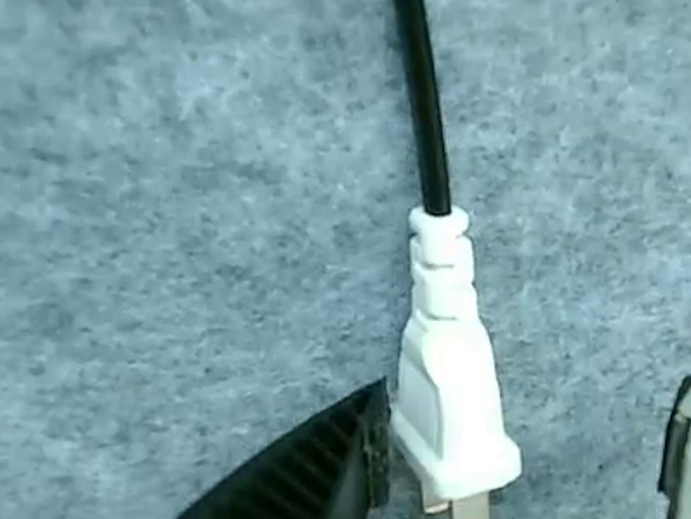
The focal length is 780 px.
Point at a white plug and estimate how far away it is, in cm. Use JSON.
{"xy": [447, 413], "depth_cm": 11.4}
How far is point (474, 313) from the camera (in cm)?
11.5
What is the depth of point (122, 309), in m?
0.11
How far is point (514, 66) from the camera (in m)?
0.10
